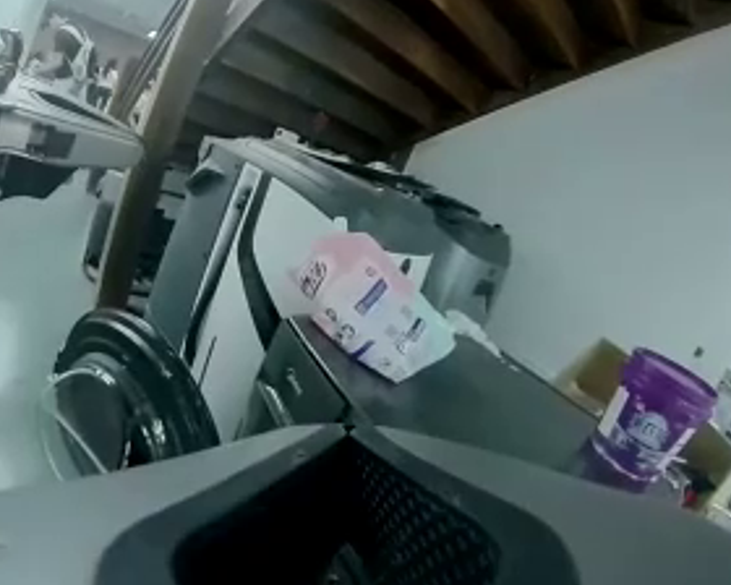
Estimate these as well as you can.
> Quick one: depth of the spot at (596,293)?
153 centimetres
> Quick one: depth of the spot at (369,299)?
57 centimetres
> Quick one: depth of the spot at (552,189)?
165 centimetres
